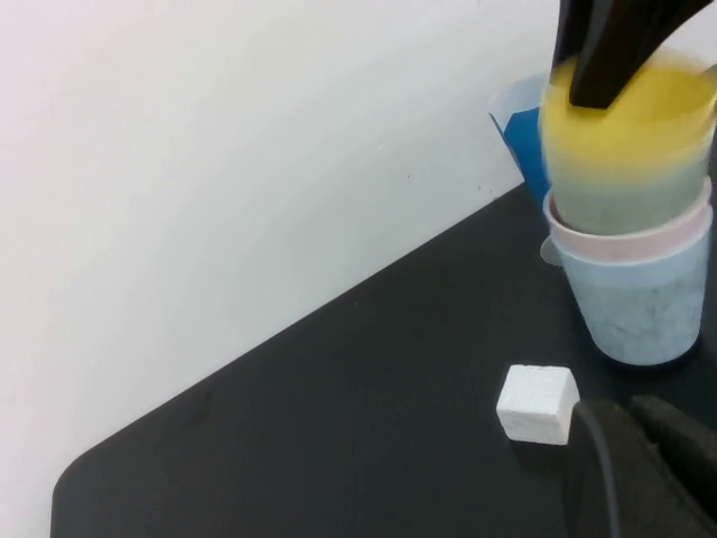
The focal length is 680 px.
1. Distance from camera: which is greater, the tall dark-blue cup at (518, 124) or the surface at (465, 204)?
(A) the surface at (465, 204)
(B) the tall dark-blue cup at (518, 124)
(A)
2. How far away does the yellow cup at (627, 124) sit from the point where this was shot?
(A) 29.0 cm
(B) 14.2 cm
(A)
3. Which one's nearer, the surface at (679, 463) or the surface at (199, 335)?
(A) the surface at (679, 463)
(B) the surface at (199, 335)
(A)
